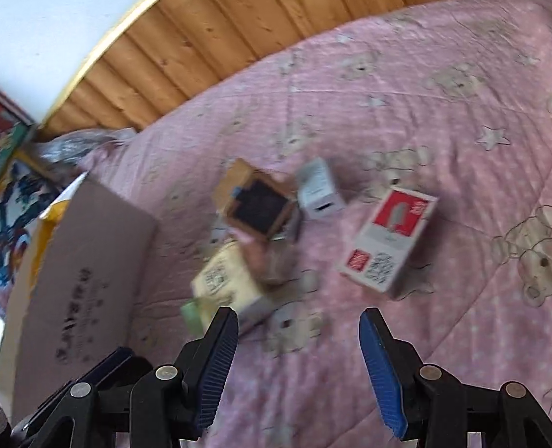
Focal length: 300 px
Where along the depth axis is the spot at pixel (x=269, y=56), counting from the camera? (in centimetres) Number only.
Answer: 46.4
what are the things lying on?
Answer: a floral quilted cloth
Find the real distance, not the image one, between the spot at pixel (x=217, y=426) and the point at (x=136, y=13). (in centimetres) Number only.
Answer: 61.4
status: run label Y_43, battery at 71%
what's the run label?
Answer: Y_43
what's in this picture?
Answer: a gripper's dark fingers reach over a floral quilted cloth with a small pile of little boxes and objects, another small box off to one side, and a larger pale box at the left.
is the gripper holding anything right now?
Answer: no, it looks empty
